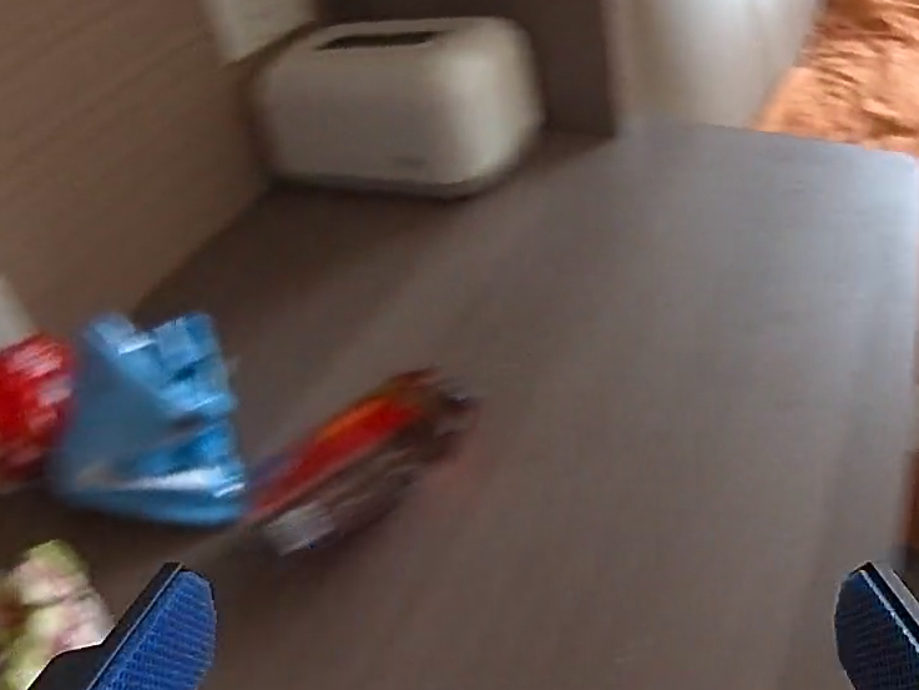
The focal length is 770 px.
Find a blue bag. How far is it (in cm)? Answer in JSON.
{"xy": [153, 426], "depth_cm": 28.6}
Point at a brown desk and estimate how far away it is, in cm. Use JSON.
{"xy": [640, 331], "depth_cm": 36.0}
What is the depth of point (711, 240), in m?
0.406
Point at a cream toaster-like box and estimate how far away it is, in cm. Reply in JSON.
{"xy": [389, 101], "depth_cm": 43.6}
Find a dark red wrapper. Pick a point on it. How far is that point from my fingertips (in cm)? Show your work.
Where the fingertips would meet: at (511, 571), depth ~ 13.1 cm
Dark red wrapper: at (359, 456), depth ~ 27.1 cm
Forward = object depth - fingertip depth = 27.1 - 13.1 = 14.0 cm
Right of the fingertips ~ -5.5 cm
Down from the fingertips ~ -0.4 cm
Total distance = sqrt(forward**2 + right**2 + down**2) = sqrt(14.0**2 + (-5.5)**2 + (-0.4)**2) = 15.0 cm
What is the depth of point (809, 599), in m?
0.244
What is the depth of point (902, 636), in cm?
8.9
